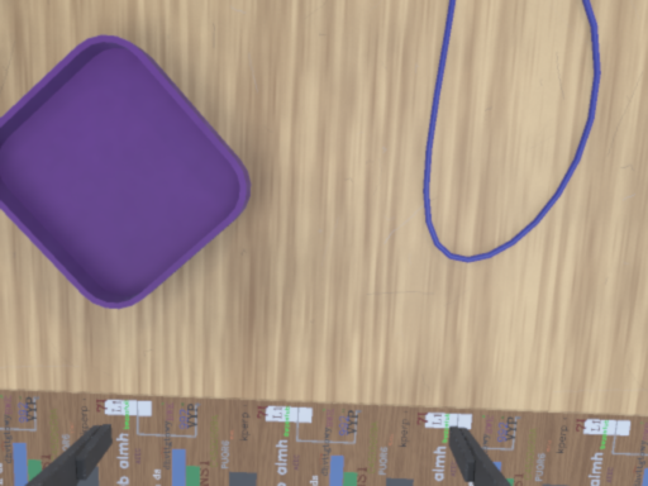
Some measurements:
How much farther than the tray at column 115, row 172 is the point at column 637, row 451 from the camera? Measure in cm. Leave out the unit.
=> 77.2
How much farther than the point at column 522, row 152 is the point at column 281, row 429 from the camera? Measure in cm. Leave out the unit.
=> 76.0
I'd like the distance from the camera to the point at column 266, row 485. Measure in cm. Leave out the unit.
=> 103.3
